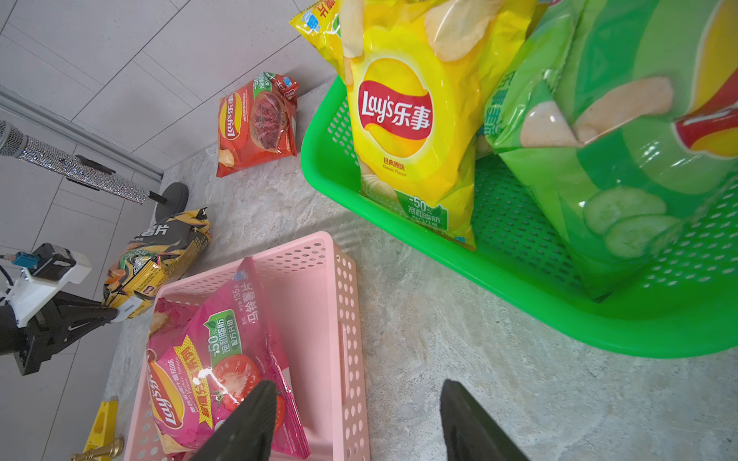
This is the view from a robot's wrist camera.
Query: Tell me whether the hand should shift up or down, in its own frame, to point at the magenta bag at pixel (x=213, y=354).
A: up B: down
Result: B
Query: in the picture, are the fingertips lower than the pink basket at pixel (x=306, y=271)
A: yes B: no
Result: A
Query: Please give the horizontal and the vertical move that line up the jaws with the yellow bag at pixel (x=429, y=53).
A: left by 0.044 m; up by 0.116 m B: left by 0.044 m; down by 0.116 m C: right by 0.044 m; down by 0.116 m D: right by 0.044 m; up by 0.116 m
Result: D
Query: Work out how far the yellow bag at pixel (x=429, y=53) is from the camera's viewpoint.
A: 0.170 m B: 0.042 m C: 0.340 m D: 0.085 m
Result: A
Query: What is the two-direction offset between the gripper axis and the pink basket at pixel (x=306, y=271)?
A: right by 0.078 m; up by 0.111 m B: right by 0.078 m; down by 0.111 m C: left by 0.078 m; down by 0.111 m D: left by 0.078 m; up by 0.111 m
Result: C
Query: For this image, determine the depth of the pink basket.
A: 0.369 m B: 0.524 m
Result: A
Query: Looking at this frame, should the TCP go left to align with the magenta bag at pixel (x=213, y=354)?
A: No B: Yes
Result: B
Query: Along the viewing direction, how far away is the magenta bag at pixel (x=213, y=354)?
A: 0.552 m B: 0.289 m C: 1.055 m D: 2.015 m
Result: B
